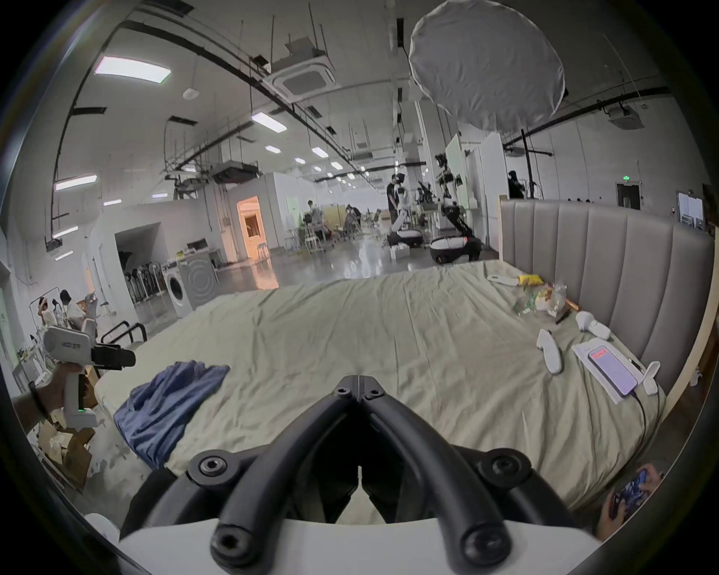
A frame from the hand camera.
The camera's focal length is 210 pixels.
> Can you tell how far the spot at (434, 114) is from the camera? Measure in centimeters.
about 450.8 centimeters
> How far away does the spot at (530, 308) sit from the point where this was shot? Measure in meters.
about 0.546 meters
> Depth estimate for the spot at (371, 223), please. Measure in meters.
about 7.036 meters
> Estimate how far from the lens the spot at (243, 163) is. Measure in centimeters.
about 577.0 centimeters
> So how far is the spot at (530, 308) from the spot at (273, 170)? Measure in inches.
about 348.0 inches
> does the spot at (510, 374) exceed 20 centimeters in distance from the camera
yes
